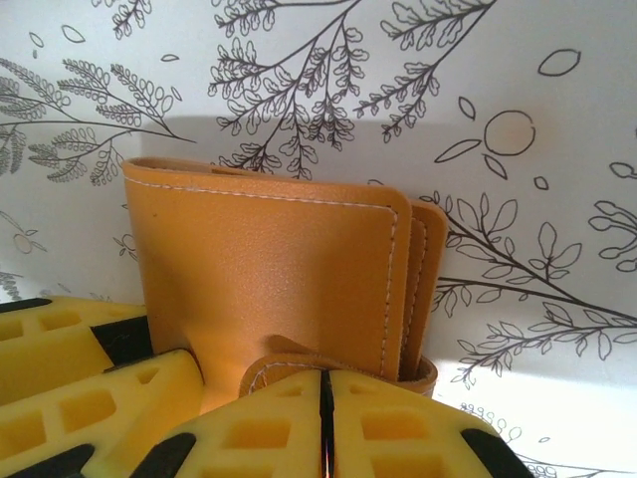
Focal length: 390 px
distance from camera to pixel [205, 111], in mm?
94
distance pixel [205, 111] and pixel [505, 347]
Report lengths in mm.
92
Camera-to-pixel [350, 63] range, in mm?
79
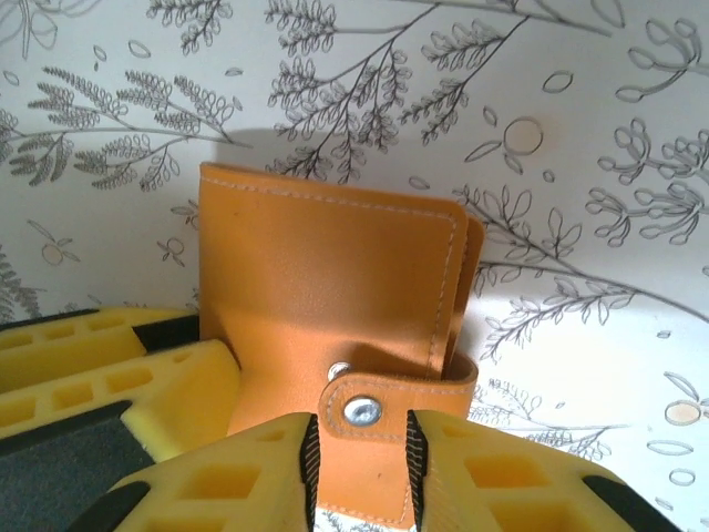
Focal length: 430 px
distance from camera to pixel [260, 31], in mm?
111
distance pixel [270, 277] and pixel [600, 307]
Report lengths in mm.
89
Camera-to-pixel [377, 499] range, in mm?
127
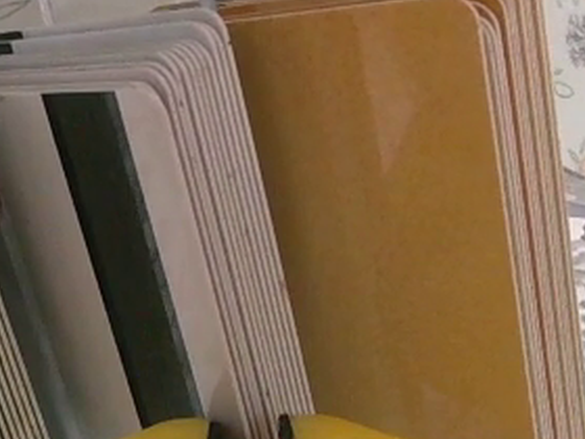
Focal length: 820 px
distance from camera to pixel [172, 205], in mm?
83
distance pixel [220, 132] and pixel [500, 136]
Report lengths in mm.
30
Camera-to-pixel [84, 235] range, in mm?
94
